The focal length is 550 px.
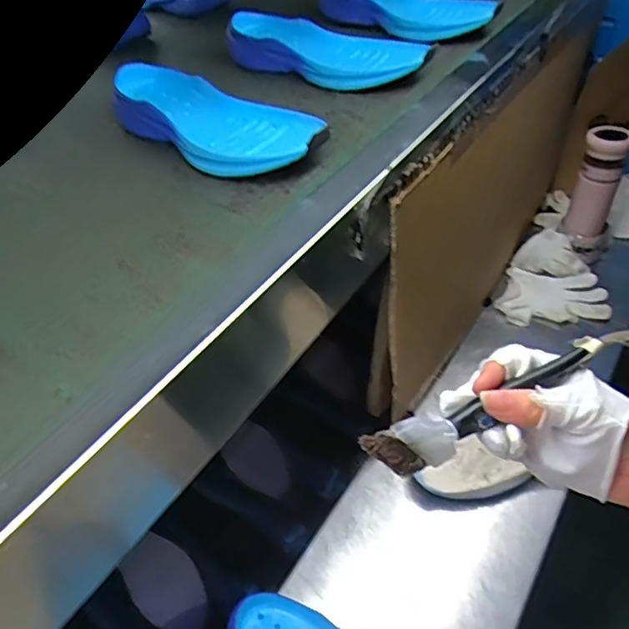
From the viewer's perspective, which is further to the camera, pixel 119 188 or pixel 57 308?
pixel 119 188

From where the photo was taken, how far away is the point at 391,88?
58.6cm

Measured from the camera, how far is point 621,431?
302 millimetres

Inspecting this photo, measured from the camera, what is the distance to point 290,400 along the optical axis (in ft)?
2.753

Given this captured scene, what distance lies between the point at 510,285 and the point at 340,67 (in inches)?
20.77

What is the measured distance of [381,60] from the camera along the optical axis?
0.618 meters

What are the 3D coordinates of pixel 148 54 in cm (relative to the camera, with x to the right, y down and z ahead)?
(-22.9, -36.0, 75.8)

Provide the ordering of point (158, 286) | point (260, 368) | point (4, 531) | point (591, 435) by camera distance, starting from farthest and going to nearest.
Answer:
point (260, 368)
point (158, 286)
point (591, 435)
point (4, 531)

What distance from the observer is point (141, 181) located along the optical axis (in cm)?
50.4

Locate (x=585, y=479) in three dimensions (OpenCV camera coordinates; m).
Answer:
(0.160, 0.097, 0.323)

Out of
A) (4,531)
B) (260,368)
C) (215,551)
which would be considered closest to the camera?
(4,531)

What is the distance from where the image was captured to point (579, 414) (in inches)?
12.06

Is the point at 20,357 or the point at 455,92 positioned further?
the point at 455,92

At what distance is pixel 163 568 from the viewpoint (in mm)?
669

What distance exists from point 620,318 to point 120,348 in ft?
2.783

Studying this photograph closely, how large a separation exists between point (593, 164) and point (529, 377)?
73.1 centimetres

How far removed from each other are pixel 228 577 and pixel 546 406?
53.3 centimetres

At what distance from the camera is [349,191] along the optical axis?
449 millimetres

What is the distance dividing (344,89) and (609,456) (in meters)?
0.457

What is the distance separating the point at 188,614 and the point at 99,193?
0.494 meters

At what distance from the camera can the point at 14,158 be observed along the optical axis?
21.95 inches

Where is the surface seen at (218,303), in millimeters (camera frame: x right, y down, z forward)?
(-63, -7, 361)
